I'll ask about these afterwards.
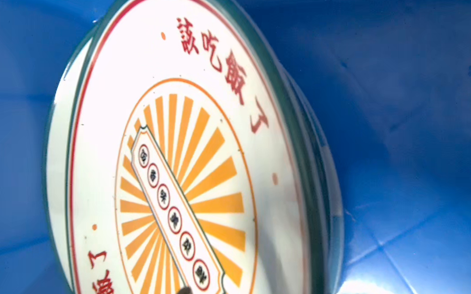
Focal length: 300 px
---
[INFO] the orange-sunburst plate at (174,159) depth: 142 millimeters
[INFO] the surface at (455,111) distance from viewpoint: 116 millimeters
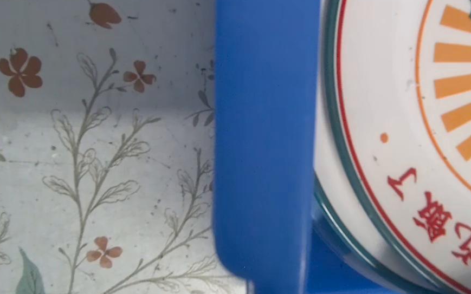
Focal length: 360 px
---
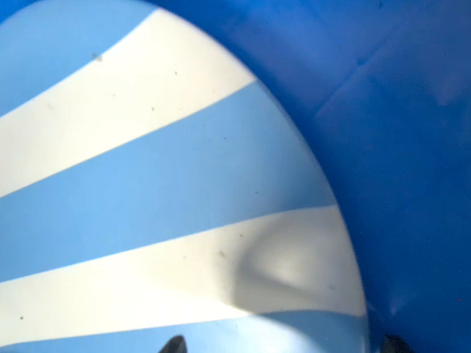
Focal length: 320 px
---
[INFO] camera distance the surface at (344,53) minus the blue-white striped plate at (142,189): -34 millimeters
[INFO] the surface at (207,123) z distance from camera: 98 millimeters
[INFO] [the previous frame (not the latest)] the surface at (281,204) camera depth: 72 millimeters
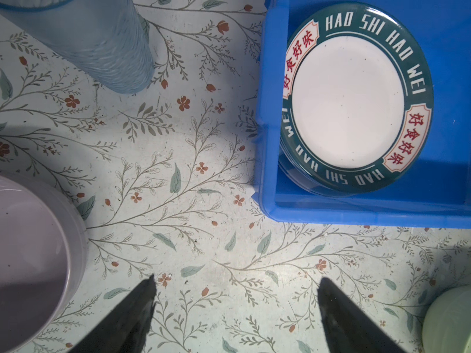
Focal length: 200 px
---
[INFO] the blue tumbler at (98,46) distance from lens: 143 millimeters
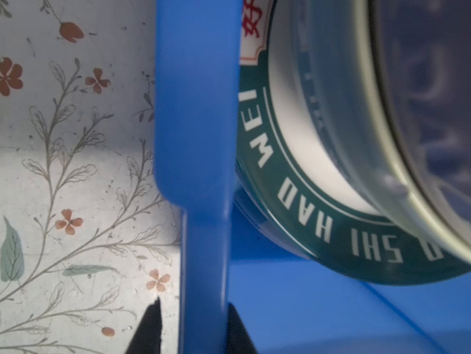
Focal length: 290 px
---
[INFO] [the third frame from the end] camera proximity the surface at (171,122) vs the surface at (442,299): The surface at (442,299)
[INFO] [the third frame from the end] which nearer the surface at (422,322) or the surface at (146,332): The surface at (422,322)
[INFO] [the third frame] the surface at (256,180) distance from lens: 94 millimeters
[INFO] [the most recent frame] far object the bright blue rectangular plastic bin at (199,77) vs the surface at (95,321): The surface at (95,321)
